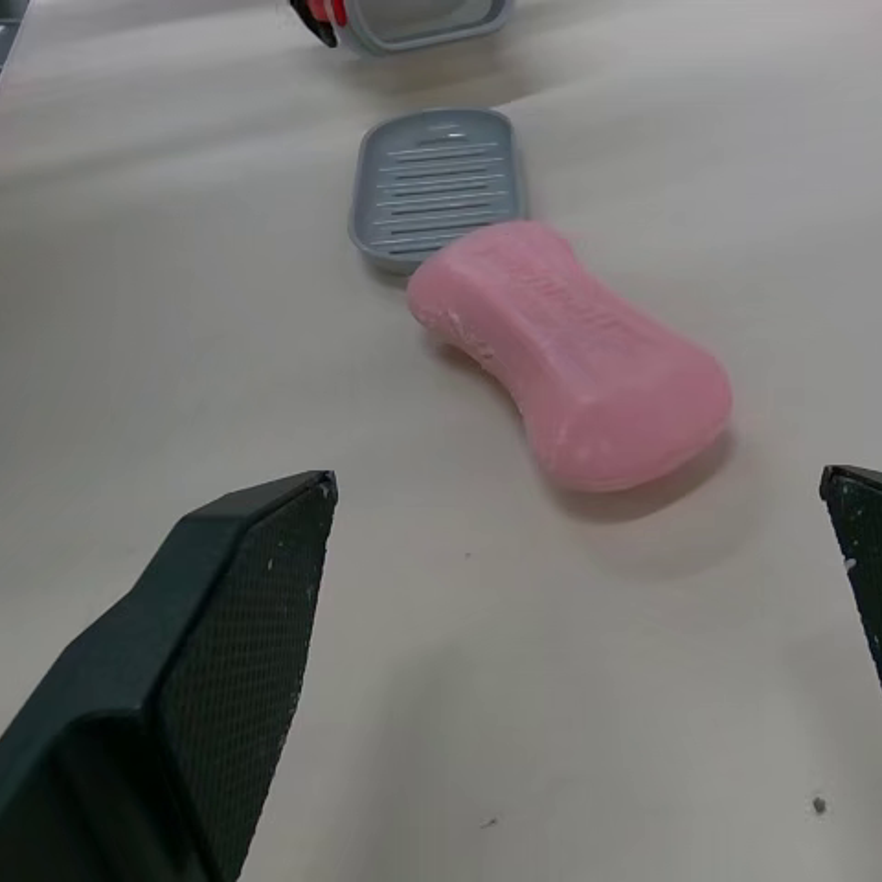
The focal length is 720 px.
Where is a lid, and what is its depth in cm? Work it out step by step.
Position in the image: (440, 175)
Endpoints: (354, 204), (518, 172)
Apparent size = sqrt((518 - 354)^2 + (204 - 172)^2) = 167 px
True size ≈ 5.5 cm
Distance from the camera = focal length * true size / apparent size = 720 * 5.5 / 167 = 23.7 cm
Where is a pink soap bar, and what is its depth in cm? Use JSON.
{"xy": [618, 399], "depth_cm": 14.9}
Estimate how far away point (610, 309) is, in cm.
16.7
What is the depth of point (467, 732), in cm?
12.6
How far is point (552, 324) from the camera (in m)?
0.164
